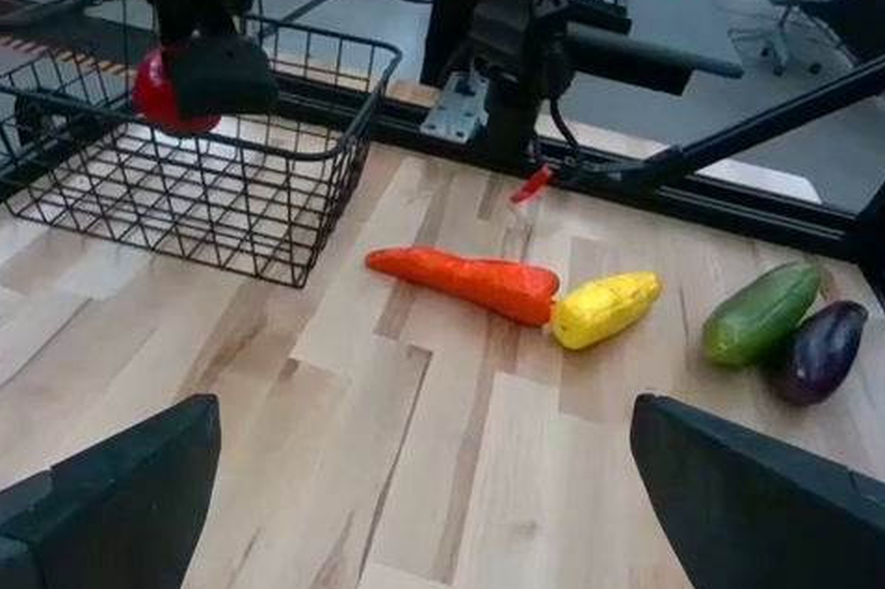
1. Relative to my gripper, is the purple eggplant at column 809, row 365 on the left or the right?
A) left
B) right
B)
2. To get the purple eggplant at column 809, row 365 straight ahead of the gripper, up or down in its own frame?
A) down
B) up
A)
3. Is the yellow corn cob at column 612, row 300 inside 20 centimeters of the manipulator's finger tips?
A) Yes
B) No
B)
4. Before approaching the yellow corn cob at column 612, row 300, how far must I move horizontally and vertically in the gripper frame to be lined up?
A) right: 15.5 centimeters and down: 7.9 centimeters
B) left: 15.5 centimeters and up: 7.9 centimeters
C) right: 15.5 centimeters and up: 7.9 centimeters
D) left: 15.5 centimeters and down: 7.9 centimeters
A)
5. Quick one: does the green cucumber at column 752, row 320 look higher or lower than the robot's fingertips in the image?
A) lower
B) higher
B)
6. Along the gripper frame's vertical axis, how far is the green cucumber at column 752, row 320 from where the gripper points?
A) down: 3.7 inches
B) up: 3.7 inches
A)
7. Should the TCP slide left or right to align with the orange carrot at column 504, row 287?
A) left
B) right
B)
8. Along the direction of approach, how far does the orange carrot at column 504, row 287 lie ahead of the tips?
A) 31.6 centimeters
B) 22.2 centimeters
A)
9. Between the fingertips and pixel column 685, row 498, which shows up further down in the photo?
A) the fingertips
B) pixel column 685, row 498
B)
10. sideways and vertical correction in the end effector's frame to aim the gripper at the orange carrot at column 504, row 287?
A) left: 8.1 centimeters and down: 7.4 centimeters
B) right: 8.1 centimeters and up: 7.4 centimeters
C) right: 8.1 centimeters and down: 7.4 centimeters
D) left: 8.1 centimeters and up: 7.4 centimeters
C)
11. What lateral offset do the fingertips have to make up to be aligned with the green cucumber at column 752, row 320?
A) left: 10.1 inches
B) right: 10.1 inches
B)
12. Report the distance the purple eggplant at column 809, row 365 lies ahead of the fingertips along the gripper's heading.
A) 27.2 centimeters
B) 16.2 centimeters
A)
